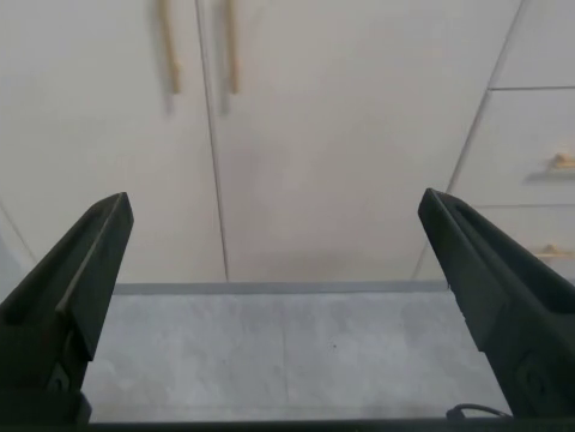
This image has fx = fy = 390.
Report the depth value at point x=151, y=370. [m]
about 0.810 meters
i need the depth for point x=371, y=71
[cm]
about 56.4 centimeters
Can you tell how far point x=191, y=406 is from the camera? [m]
about 0.764 meters
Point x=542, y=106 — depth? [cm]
about 62.5 centimeters
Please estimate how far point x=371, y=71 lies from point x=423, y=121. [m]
about 0.124 meters
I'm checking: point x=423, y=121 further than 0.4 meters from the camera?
yes
